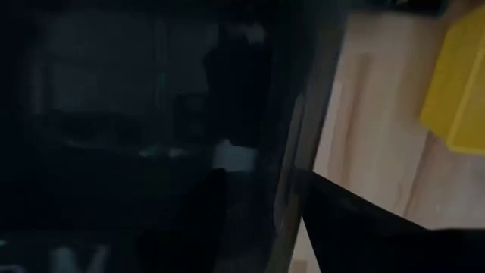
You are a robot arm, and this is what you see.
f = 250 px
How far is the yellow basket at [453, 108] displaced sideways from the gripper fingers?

Right by 0.149 metres.

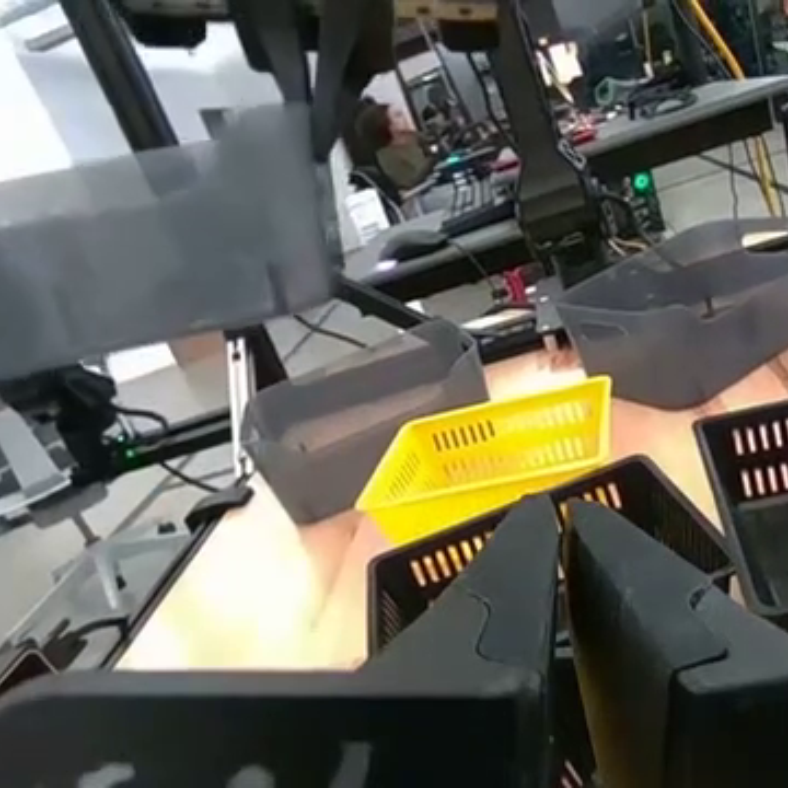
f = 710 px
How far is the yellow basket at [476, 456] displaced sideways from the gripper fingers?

Left by 0.029 metres.

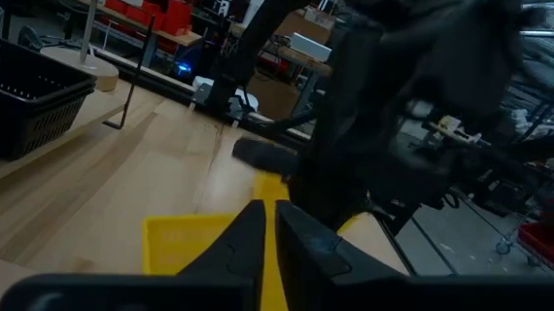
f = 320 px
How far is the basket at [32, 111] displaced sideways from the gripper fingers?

Left by 0.179 metres.

